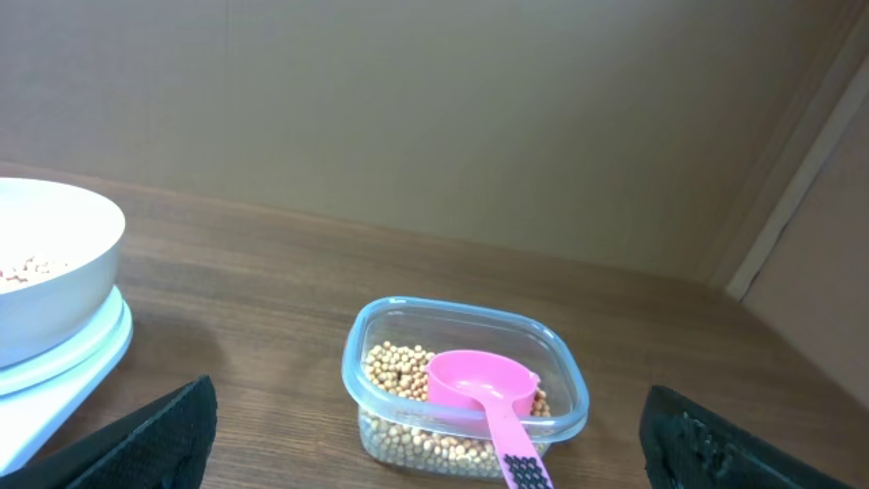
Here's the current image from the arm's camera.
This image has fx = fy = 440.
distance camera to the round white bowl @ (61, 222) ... 33.2 cm
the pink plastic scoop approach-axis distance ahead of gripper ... 18.2 cm
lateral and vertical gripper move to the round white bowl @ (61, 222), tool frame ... left 28.2 cm, down 5.2 cm
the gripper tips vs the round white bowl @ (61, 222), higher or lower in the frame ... lower
